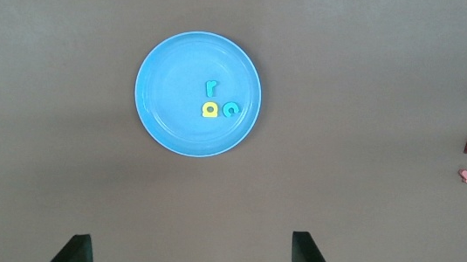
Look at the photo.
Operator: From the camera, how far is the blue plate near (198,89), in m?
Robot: 0.544 m
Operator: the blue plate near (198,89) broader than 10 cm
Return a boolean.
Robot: true
